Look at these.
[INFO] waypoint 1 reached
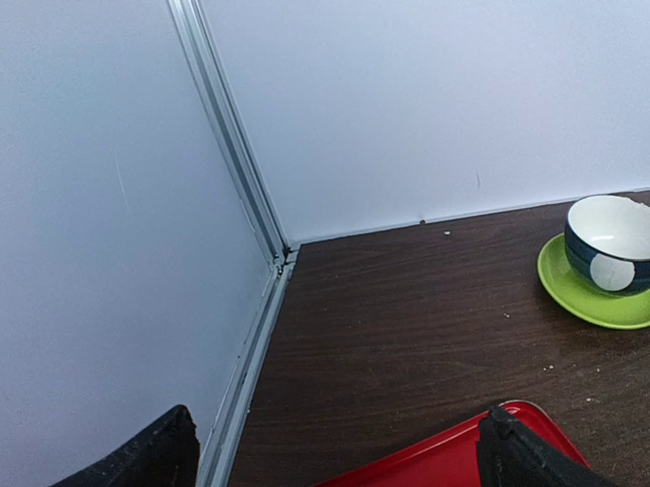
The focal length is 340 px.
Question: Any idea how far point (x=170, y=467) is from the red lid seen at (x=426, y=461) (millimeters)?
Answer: 181

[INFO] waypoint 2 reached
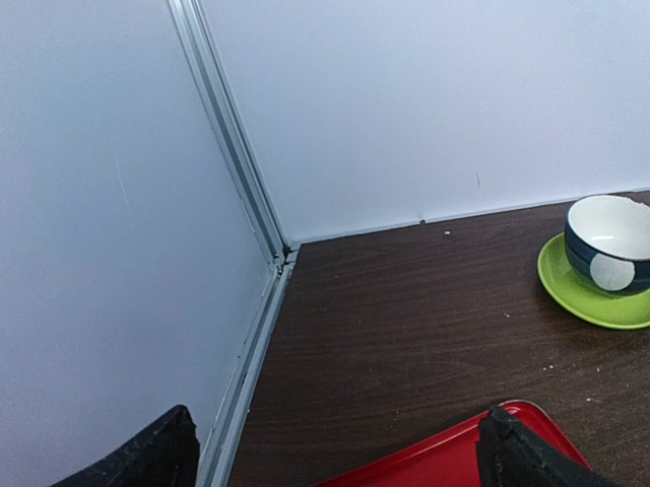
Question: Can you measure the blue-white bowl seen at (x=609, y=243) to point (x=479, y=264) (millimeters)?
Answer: 148

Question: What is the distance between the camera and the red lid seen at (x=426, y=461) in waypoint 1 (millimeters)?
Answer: 196

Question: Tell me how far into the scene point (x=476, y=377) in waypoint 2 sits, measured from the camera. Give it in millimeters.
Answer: 240

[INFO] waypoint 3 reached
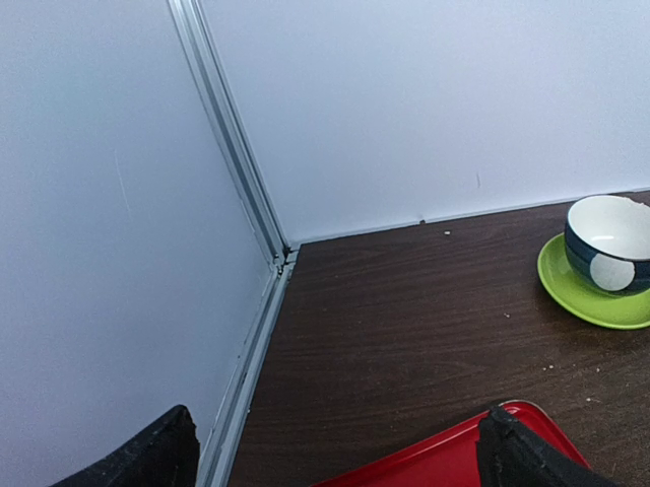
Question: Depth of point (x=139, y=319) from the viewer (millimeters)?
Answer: 246

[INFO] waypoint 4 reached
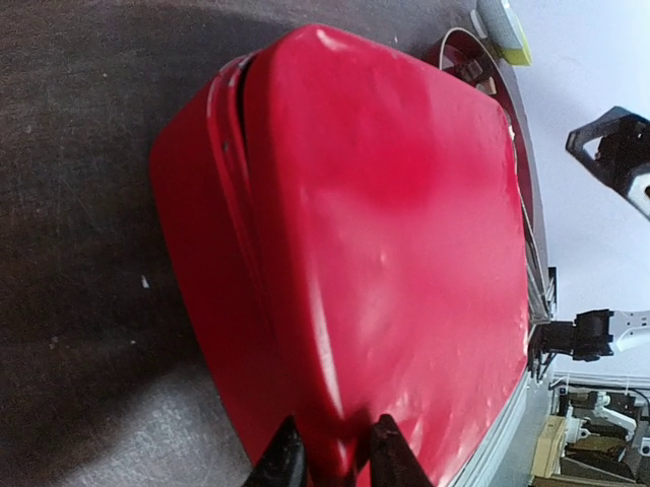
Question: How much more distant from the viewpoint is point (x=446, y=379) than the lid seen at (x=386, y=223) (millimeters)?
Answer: 24

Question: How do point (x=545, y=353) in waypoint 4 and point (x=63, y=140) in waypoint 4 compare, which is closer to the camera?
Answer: point (x=63, y=140) in waypoint 4

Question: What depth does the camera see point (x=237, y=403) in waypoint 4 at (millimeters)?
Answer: 108

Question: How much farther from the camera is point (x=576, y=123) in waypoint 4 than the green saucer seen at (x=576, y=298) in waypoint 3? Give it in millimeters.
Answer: 317

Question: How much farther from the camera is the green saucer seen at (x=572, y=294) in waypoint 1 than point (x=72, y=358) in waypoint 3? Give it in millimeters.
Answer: 88

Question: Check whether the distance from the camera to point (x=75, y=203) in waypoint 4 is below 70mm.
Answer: no

